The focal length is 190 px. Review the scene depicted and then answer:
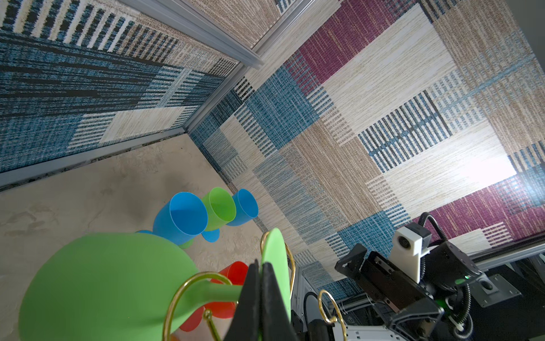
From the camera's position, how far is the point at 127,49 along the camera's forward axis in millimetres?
319

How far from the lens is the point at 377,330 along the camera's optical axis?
530 millimetres

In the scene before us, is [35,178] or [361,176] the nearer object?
[35,178]

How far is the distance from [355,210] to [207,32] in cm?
72.4

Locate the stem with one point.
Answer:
[218, 290]

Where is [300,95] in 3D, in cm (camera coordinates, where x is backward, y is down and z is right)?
(-66.8, -22.8, 13.6)

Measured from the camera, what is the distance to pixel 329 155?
70.5cm

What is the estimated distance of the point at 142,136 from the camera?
61.3cm

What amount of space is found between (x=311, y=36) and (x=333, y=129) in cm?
28.6

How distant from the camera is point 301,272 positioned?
882 millimetres

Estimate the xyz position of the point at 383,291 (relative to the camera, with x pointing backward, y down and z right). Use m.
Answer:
(-0.337, 0.209, 0.216)

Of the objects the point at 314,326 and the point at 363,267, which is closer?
the point at 363,267

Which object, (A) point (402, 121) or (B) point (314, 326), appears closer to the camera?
(B) point (314, 326)

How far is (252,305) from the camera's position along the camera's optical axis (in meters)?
0.066

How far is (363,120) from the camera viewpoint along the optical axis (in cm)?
63.8

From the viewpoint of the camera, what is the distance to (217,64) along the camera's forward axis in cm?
57.9

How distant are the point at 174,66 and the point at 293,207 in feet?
2.055

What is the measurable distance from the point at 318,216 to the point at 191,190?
50.8 cm
